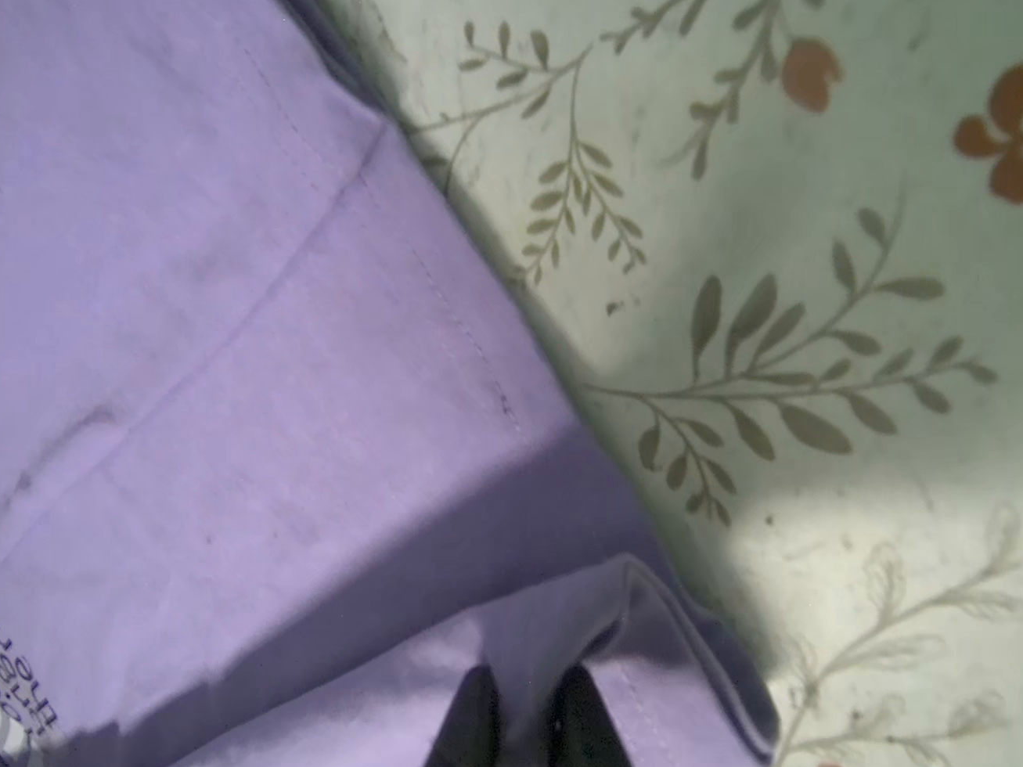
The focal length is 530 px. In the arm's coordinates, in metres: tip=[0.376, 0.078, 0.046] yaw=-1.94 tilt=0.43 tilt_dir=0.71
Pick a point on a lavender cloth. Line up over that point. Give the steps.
Lavender cloth: pixel (235, 486)
Where the gripper would land: (580, 579)
Error right in the image ≈ -0.096 m
Error up in the image ≈ 0.011 m
Image right, in the arm's axes = (cos(yaw), sin(yaw)) = (cos(-1.94), sin(-1.94)) = (-0.361, -0.933)
Image up, in the arm's axes = (-sin(yaw), cos(yaw)) = (0.933, -0.361)
Move = error right * image right + error up * image up = -0.096 * (-0.361, -0.933) + 0.011 * (0.933, -0.361) = (0.045, 0.086) m
Goal = tip + move = (0.376, 0.078) + (0.045, 0.086) = (0.421, 0.164) m
Length of the move = sqrt(0.045^2 + 0.086^2) = 0.097 m
Already lined up (within 0.02 m)? 0.097 >= 0.02, so no
